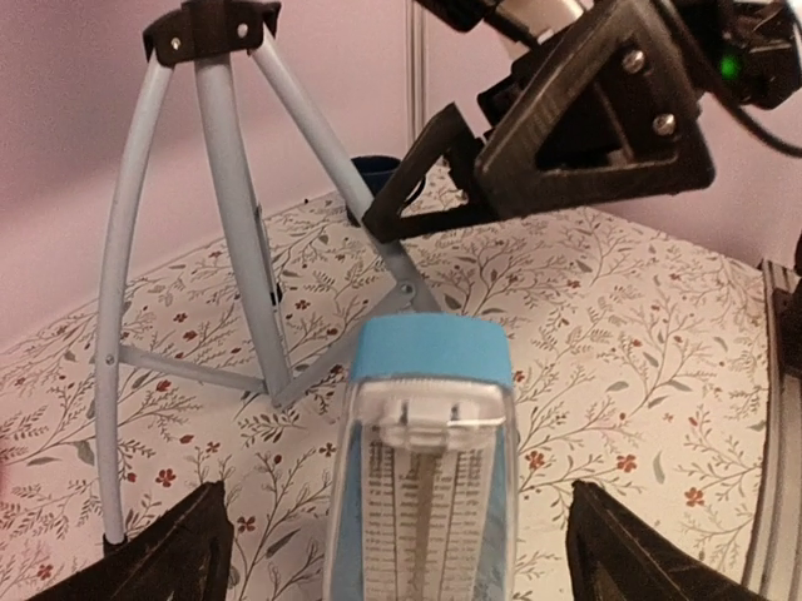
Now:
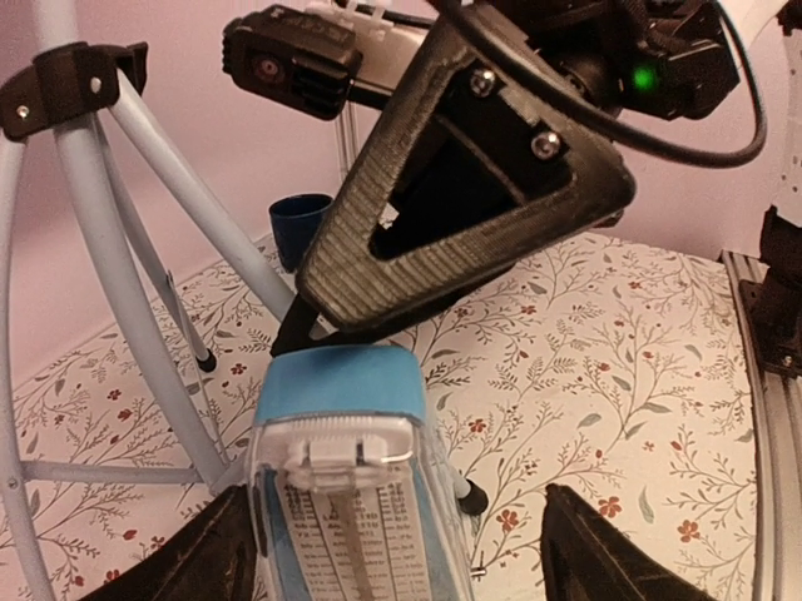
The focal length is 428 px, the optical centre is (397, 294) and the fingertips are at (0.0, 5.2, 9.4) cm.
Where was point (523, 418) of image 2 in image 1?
[558, 375]
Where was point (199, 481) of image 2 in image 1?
[264, 392]
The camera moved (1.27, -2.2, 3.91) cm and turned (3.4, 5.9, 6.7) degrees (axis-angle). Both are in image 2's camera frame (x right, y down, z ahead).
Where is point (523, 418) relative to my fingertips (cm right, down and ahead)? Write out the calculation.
In image 1: (558, 375)
Lens distortion: too large to triangulate
Estimated depth ≈ 32.7 cm
Right of the camera ≈ 10.2 cm
Down from the camera ≈ 10.1 cm
From the fingertips = (right, down, depth) - fingertips = (10.2, 10.1, 32.7) - (0.0, 5.2, 9.4) = (10.2, 4.9, 23.3) cm
Would the fingertips close on that exact spot? no
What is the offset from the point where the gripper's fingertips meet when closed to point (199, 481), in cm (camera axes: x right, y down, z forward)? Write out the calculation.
In image 1: (264, 392)
Lens distortion: too large to triangulate
Estimated depth ≈ 25.1 cm
Right of the camera ≈ -13.4 cm
Down from the camera ≈ 12.7 cm
From the fingertips = (right, down, depth) - fingertips = (-13.4, 12.7, 25.1) - (0.0, 5.2, 9.4) = (-13.4, 7.5, 15.7) cm
Would the fingertips close on that exact spot? no
